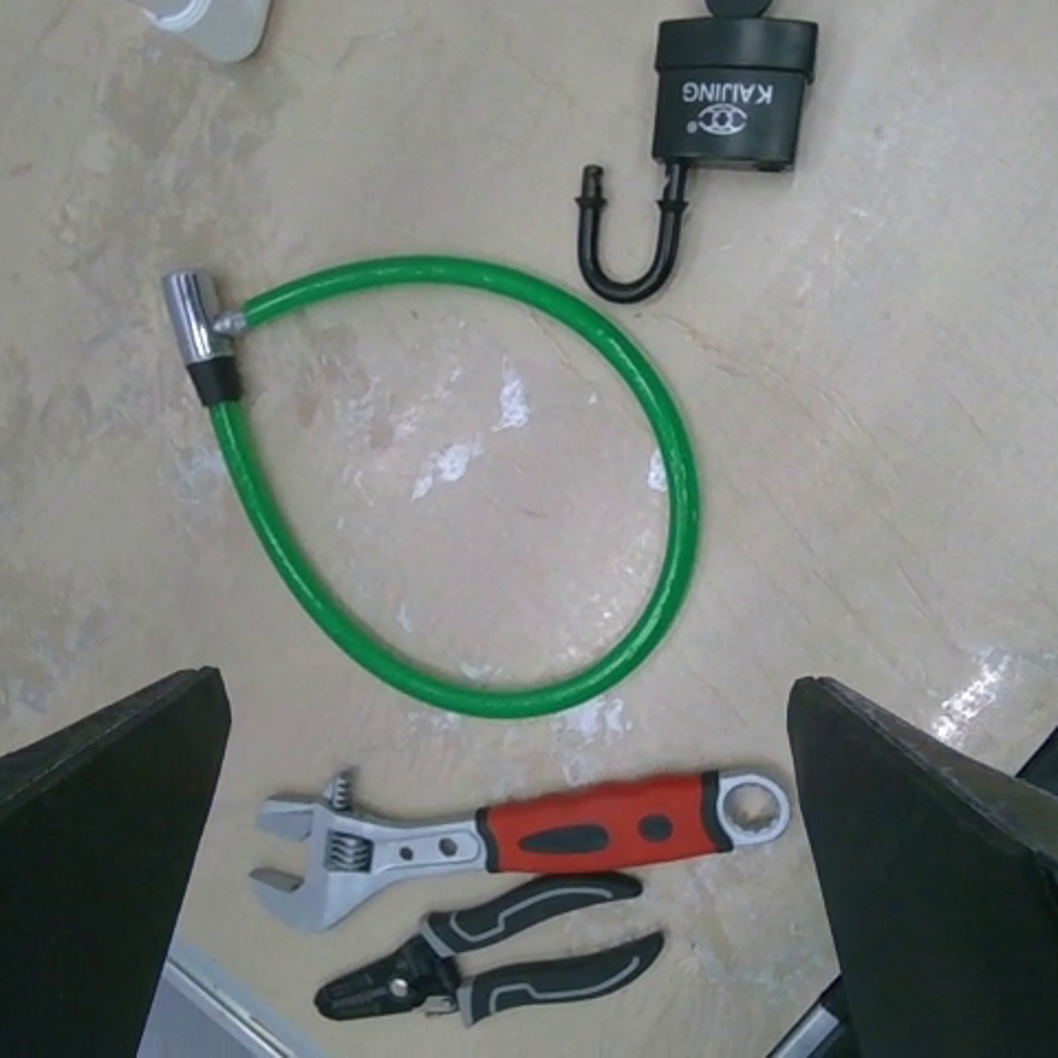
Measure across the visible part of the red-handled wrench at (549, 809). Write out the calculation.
Real size: about 20.4 cm
Edge pixels: (308, 857), (748, 771)
Apparent size = sqrt((748 - 308)^2 + (857 - 771)^2) = 448 px
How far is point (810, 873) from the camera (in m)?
0.392
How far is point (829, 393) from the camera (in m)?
0.364
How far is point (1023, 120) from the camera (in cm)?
33.5
